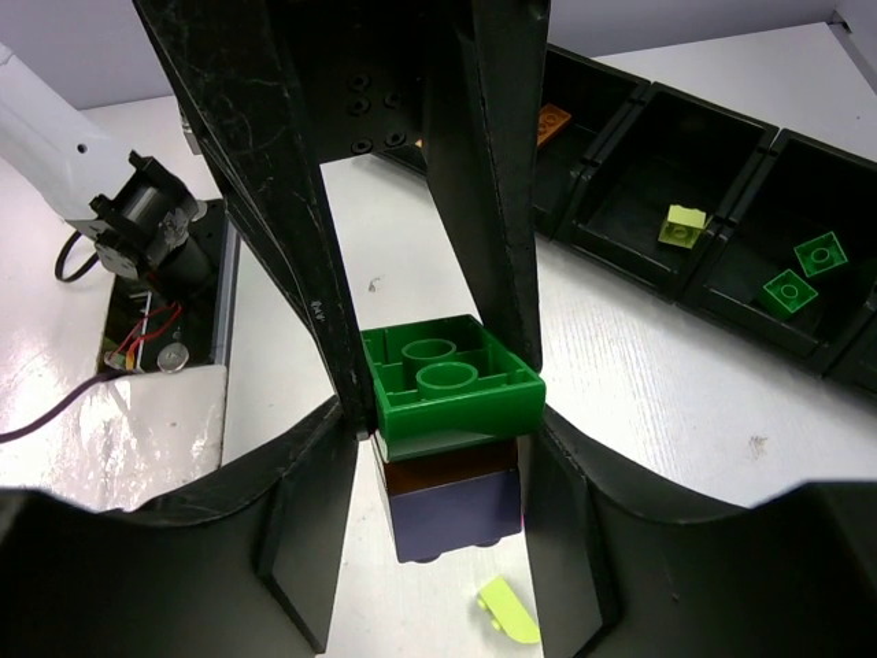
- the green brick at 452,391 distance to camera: 103 millimetres
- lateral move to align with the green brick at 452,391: right 4 millimetres
